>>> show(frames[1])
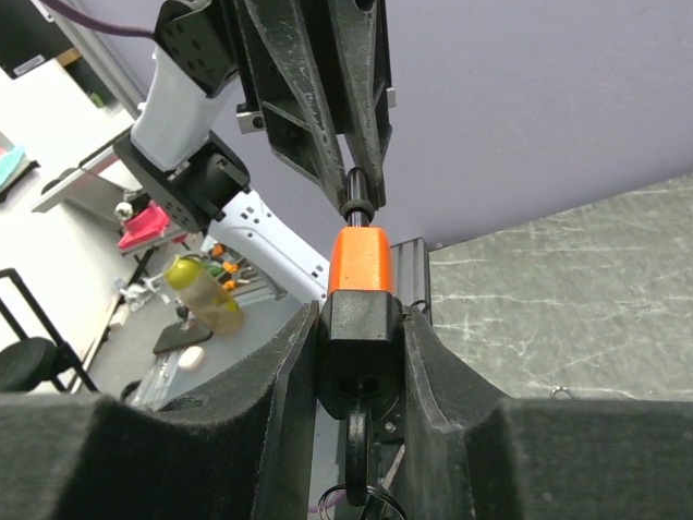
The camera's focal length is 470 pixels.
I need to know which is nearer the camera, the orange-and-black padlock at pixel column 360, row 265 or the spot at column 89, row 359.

orange-and-black padlock at pixel column 360, row 265

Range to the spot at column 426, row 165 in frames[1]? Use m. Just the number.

0.77

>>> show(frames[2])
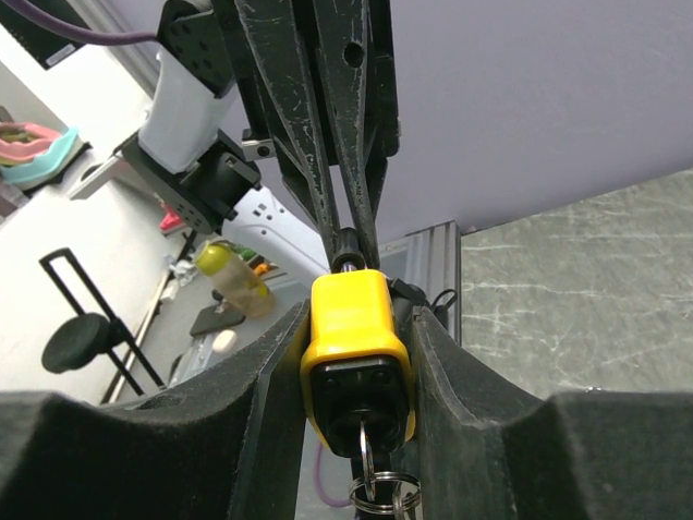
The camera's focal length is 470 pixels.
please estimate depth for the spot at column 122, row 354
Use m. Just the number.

2.51

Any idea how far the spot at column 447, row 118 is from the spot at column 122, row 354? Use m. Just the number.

2.34

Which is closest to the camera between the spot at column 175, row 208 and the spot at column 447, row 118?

spot at column 175, row 208

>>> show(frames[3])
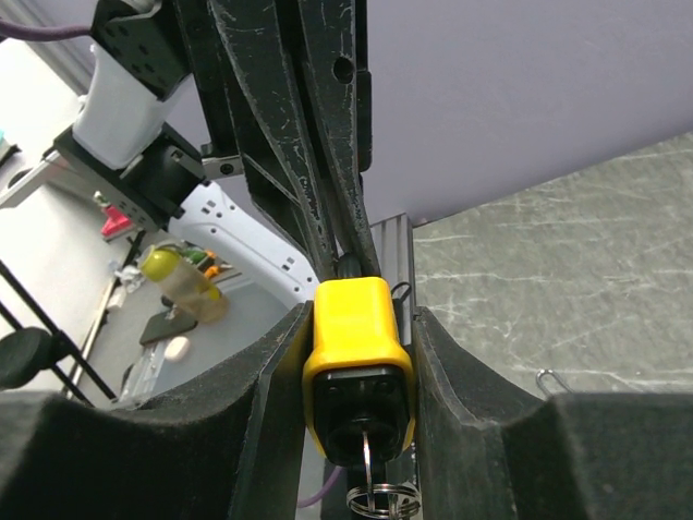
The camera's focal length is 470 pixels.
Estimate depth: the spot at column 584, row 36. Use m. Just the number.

0.60

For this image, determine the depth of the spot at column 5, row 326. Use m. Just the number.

2.47

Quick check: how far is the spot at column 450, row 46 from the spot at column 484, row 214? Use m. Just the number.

0.26

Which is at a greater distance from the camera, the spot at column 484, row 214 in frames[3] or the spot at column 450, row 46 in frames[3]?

spot at column 484, row 214 in frames[3]

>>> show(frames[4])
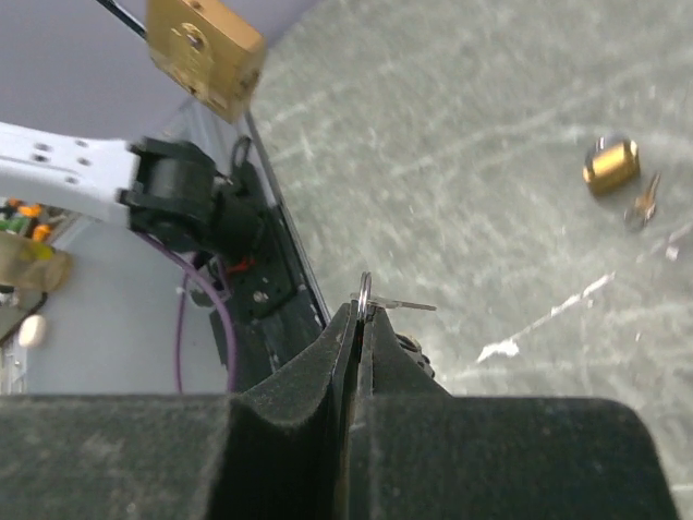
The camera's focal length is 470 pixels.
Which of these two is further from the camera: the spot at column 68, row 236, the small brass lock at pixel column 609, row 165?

spot at column 68, row 236

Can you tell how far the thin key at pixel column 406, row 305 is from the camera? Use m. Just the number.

0.40

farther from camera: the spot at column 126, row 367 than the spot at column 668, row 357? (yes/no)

yes

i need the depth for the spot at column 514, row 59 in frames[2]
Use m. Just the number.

0.62

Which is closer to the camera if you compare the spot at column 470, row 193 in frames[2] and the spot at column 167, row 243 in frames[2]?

spot at column 470, row 193 in frames[2]

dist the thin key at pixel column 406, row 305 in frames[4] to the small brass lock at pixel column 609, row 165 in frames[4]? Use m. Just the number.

0.19

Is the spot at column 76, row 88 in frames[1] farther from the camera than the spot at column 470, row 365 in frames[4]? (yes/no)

yes

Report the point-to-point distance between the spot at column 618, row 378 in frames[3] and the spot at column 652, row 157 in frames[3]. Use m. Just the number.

0.36

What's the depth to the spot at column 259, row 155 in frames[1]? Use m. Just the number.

0.78

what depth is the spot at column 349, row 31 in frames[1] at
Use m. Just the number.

0.18

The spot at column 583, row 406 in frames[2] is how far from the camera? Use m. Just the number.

0.03

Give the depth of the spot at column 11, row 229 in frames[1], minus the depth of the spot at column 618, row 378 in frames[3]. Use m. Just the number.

2.19

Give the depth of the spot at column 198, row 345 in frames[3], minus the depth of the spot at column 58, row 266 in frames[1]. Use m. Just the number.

-1.96

